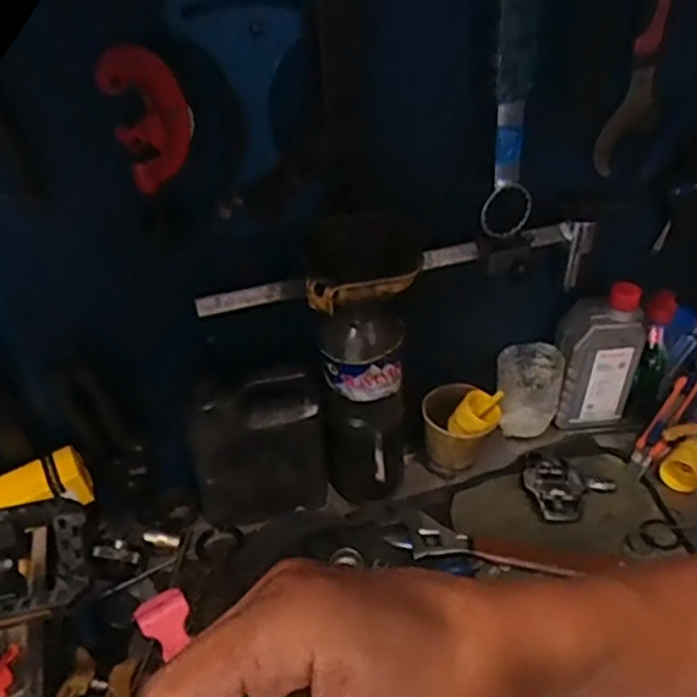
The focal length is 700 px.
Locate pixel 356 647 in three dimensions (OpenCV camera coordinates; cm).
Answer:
(0.2, 8.5, 19.8)

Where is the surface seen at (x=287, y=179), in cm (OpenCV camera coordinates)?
(-4.9, -13.7, 56.4)

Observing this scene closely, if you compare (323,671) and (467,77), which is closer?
(323,671)

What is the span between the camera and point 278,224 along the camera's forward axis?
569 mm

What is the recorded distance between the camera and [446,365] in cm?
78.5

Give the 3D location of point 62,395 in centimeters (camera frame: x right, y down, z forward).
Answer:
(-25.3, 4.2, 61.6)

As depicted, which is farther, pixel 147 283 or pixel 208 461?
pixel 208 461

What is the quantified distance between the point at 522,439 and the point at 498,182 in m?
0.33

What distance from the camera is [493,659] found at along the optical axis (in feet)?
0.67

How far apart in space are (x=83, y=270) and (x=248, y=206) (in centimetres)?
14.1

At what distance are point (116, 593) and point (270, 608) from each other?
20.85 inches

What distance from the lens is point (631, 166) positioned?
0.73 meters

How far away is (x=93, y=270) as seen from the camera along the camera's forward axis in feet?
1.83

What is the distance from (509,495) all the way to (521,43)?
0.43m

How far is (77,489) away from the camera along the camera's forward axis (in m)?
0.63

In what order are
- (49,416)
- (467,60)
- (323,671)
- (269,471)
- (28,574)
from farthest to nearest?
1. (269,471)
2. (49,416)
3. (467,60)
4. (28,574)
5. (323,671)

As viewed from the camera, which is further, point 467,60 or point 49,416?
point 49,416

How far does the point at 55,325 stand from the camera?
57.0cm

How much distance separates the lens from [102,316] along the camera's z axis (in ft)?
1.90

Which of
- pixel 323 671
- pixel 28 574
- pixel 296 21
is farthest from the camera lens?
pixel 296 21

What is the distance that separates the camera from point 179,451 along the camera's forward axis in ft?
2.20

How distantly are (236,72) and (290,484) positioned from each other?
400mm

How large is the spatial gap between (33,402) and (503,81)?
48.9 cm
